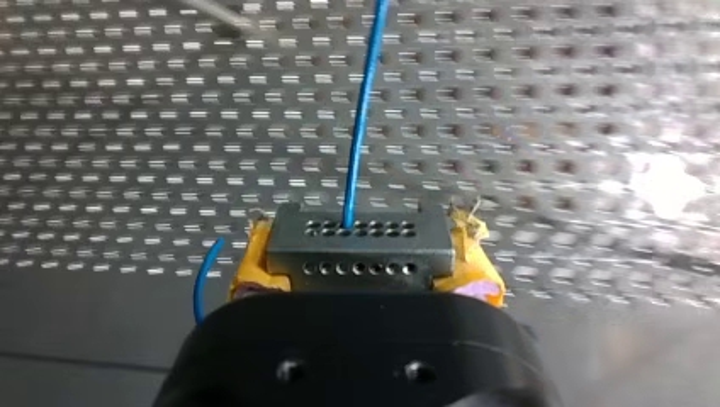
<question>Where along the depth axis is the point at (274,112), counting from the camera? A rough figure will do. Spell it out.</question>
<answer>three hundred one millimetres</answer>
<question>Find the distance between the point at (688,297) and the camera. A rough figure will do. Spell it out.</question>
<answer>two hundred seventy-three millimetres</answer>
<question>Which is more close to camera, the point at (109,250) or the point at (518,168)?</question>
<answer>the point at (518,168)</answer>
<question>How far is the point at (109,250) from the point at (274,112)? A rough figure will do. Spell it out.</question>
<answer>one hundred forty-seven millimetres</answer>
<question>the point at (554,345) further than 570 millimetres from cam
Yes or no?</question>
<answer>no</answer>
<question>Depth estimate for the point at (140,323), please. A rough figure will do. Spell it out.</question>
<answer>three hundred forty-two millimetres</answer>
